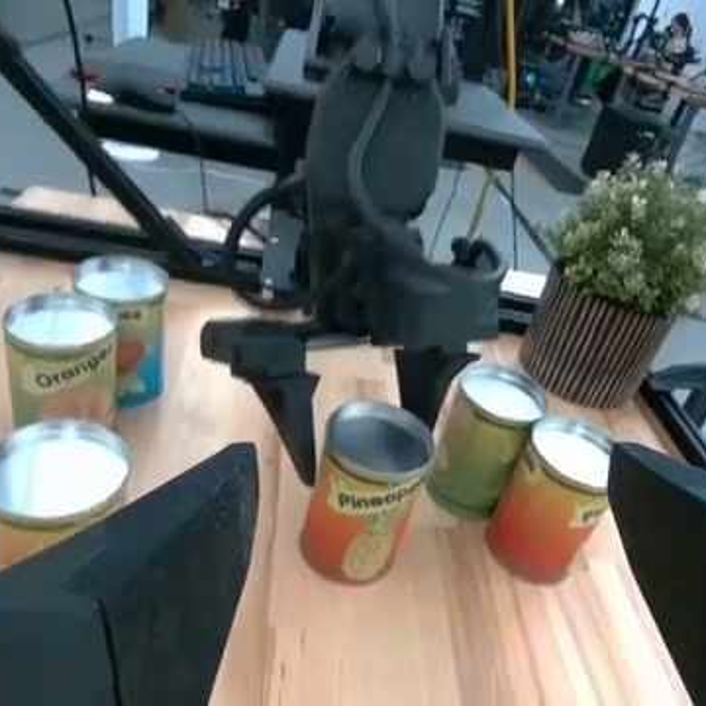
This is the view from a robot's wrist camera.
Q1. How deep is the Pineapple can relative to the fingertips, in the gripper's pointing direction?
(A) 21.4 centimetres
(B) 36.3 centimetres
(C) 7.5 centimetres
(D) 12.6 centimetres
A1. (A) 21.4 centimetres

Q2. Sideways move to line up with the Pineapple can, please.
A2. Left: 1.8 centimetres

Q3. How far is the Pineapple can from the tool's pointing line, up or down, in the wrist camera image?
(A) down: 14.1 centimetres
(B) up: 14.1 centimetres
A3. (A) down: 14.1 centimetres

